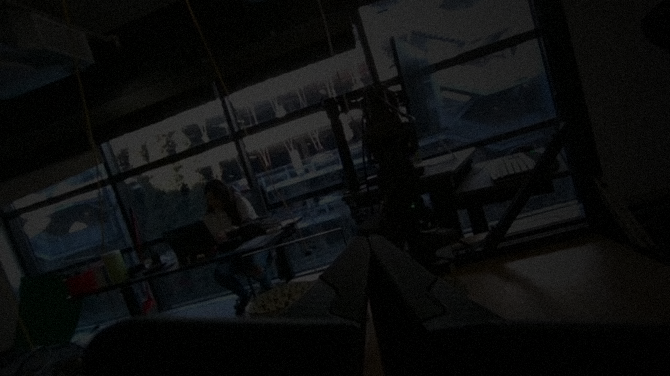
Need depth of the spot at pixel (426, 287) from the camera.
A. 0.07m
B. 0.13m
A
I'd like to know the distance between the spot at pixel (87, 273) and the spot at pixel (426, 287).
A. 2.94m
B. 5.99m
A
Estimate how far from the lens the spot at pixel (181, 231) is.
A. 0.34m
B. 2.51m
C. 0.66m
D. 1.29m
B
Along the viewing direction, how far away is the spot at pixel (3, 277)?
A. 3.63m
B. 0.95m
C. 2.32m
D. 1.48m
A
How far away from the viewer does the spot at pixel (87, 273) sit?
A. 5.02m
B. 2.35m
B
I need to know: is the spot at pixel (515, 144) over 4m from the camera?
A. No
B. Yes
A
